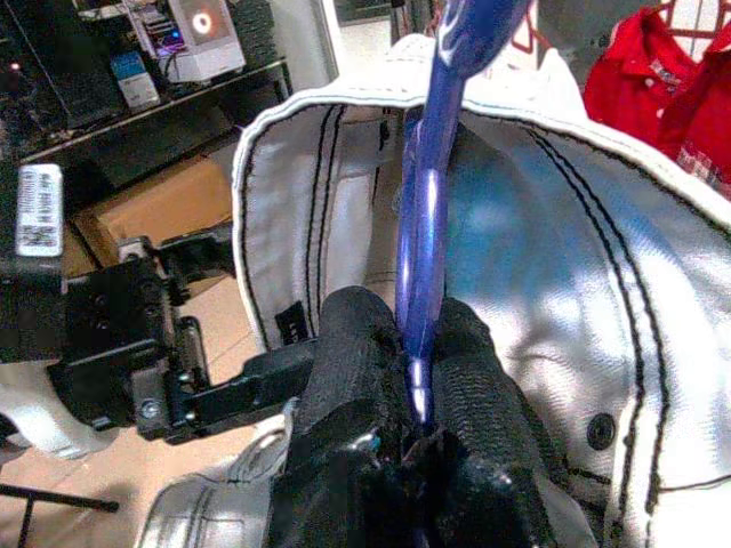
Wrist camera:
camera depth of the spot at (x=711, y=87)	45.9 cm
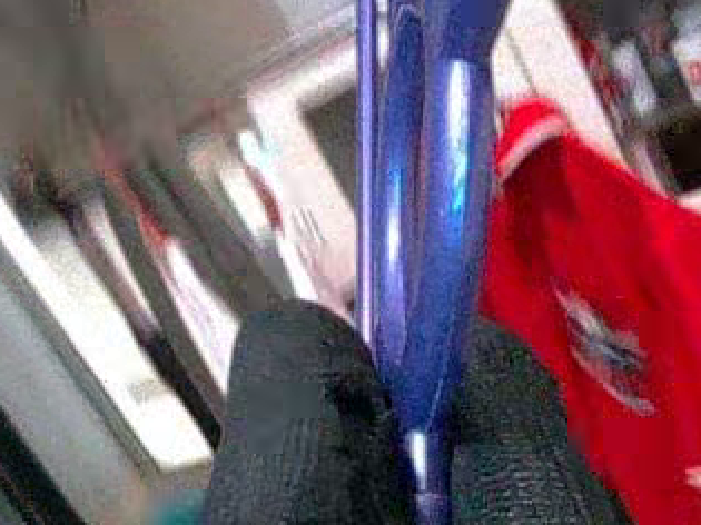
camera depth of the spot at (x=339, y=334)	8.2 cm
